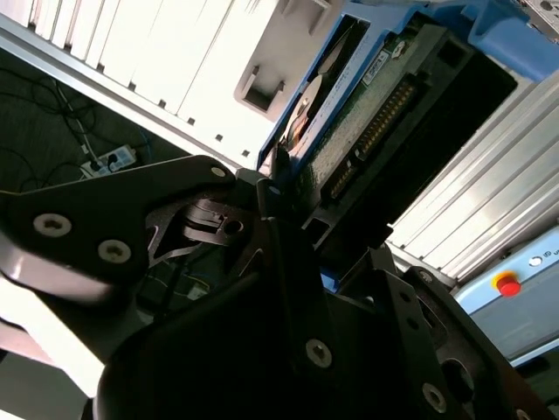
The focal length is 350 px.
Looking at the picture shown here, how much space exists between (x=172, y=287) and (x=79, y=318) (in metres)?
1.678

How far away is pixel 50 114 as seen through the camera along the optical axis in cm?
129.5

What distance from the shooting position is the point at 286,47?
382 millimetres

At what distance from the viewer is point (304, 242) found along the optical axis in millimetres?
96

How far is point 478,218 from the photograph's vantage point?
1.641 ft

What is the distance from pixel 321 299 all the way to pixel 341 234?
42 millimetres

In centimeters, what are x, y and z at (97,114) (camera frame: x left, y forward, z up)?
(68.3, 129.4, 35.3)

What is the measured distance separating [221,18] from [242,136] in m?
0.137

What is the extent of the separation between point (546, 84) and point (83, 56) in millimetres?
545

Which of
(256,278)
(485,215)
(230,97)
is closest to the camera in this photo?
(256,278)

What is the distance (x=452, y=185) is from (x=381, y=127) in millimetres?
425

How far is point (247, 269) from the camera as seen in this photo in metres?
0.099

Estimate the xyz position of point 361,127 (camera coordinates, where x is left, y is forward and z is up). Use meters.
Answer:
(-0.027, 0.111, 0.026)

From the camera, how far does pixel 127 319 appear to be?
0.228ft

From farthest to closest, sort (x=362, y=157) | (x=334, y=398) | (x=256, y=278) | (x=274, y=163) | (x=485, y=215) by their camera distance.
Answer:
(x=485, y=215) → (x=274, y=163) → (x=362, y=157) → (x=256, y=278) → (x=334, y=398)

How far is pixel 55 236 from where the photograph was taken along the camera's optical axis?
6.6 centimetres

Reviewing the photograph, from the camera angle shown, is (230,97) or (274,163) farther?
(230,97)

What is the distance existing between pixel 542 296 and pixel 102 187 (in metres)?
0.658

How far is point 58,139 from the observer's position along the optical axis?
1.344 meters

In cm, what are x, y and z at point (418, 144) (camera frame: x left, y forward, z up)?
(-4.2, 10.4, 1.9)

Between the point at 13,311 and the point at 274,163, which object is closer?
the point at 13,311

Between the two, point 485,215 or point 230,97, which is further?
point 485,215

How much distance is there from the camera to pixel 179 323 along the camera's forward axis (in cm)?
6.6
